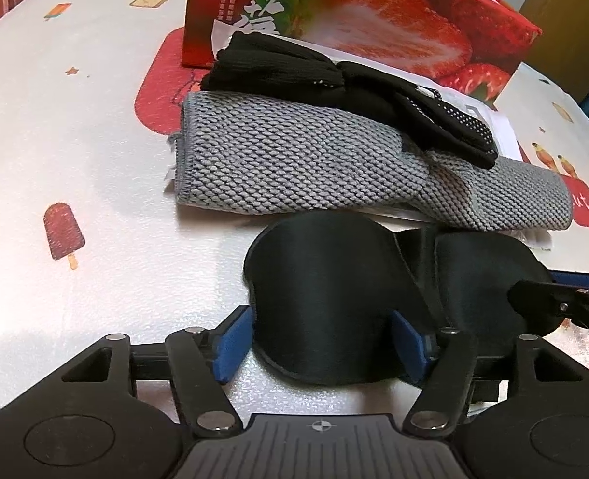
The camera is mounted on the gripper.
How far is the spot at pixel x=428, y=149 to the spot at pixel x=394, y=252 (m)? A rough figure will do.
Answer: Approximately 0.07 m.
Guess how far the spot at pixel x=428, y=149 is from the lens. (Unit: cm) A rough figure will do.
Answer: Approximately 21 cm.
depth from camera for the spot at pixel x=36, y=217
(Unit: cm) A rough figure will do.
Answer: I'd say 17 cm.
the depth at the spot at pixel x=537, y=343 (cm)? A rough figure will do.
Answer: About 8 cm from the camera.
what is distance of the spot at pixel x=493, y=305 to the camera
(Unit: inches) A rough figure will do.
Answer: 7 in, roughly.
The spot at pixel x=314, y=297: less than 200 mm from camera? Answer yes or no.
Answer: Yes
